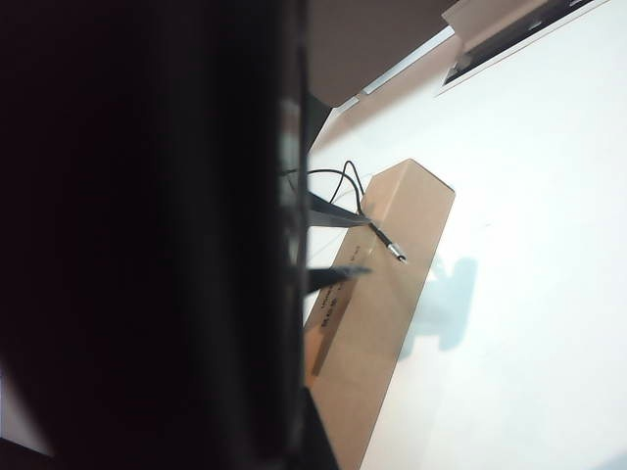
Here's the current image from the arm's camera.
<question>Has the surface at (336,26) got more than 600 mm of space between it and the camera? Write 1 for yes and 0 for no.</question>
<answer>1</answer>
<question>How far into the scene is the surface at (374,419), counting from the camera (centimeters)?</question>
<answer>37.9 cm</answer>
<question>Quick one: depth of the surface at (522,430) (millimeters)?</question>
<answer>265 mm</answer>
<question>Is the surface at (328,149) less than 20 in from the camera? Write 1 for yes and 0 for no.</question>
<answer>0</answer>
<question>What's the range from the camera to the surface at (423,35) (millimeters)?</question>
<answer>747 mm</answer>
